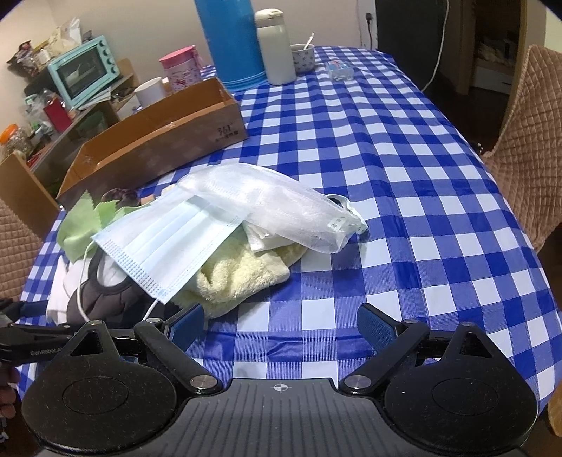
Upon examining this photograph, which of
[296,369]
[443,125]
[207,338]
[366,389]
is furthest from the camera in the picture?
[443,125]

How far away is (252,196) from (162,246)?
3.38 inches

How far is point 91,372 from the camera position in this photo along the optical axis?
1.97 inches

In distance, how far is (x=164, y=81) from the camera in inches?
22.46

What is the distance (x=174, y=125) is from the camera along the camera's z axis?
0.494 m

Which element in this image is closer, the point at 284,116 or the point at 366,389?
the point at 366,389

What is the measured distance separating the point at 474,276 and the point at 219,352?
9.73 inches

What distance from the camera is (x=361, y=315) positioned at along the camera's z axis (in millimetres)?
129

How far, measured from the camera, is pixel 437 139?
1.068 ft

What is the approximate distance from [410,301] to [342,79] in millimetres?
507

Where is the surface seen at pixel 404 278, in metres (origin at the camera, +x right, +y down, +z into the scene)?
(0.111, 0.032, 0.215)

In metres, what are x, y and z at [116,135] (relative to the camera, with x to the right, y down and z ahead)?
(-0.365, -0.239, 0.466)

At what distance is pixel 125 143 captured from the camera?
19.28 inches

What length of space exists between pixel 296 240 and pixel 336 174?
14.6cm

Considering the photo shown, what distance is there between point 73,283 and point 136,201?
160 mm

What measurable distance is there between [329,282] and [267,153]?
217mm

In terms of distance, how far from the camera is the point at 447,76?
6.196 ft

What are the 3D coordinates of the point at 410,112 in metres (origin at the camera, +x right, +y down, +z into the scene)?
(0.228, -0.230, 0.379)

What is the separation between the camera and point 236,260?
22.2 cm

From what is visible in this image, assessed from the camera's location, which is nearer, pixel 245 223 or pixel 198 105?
pixel 245 223

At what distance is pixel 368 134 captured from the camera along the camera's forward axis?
34.9cm

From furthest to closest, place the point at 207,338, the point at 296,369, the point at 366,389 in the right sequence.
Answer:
the point at 207,338 → the point at 296,369 → the point at 366,389

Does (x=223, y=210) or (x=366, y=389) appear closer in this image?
(x=366, y=389)
